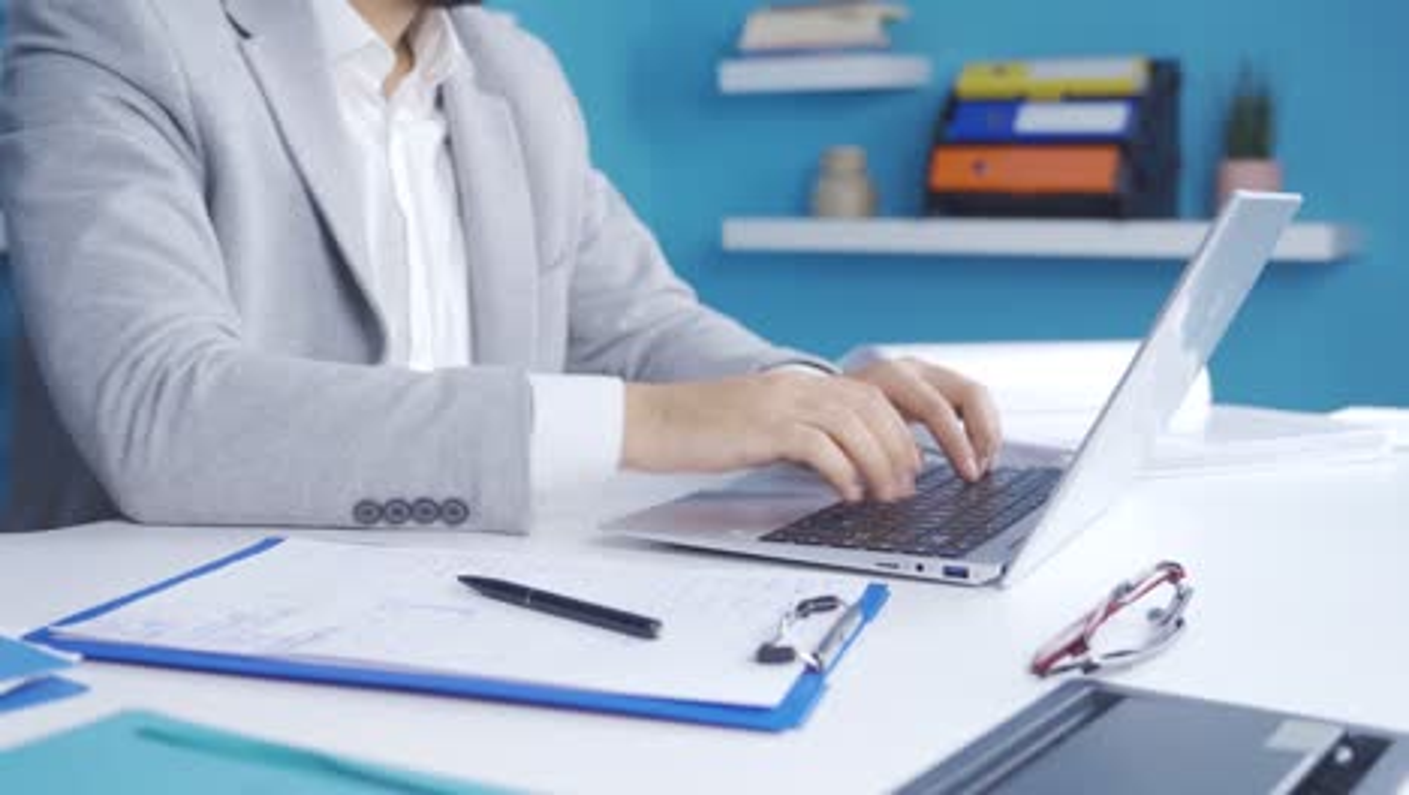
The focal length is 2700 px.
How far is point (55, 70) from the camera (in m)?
1.53
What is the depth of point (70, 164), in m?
1.48
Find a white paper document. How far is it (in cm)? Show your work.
Pixel: (480, 627)
Opposite edges: (70, 627), (823, 633)
Apparent span = sqrt((823 - 70)^2 + (633 - 627)^2) = 753 px
Actual span ≈ 31.1 cm
Depth = focal length * actual span / apparent span = 2700 * 31.1 / 753 = 111.5 cm
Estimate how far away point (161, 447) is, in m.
1.34
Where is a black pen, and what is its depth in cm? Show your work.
Pixel: (567, 606)
Opposite edges: (462, 579), (657, 630)
Apparent span = sqrt((657 - 462)^2 + (630 - 579)^2) = 202 px
Actual span ≈ 8.4 cm
Depth = focal length * actual span / apparent span = 2700 * 8.4 / 202 = 112.3 cm
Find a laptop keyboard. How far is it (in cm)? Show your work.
Pixel: (928, 516)
Opposite edges: (763, 540), (1055, 486)
Apparent span = sqrt((1055 - 763)^2 + (540 - 486)^2) = 297 px
Actual span ≈ 14.7 cm
Depth = focal length * actual span / apparent span = 2700 * 14.7 / 297 = 133.6 cm
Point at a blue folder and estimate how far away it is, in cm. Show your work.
Pixel: (444, 685)
Opposite edges: (34, 636), (817, 703)
Apparent span = sqrt((817 - 34)^2 + (703 - 636)^2) = 786 px
Actual span ≈ 29.6 cm
Depth = focal length * actual span / apparent span = 2700 * 29.6 / 786 = 101.7 cm
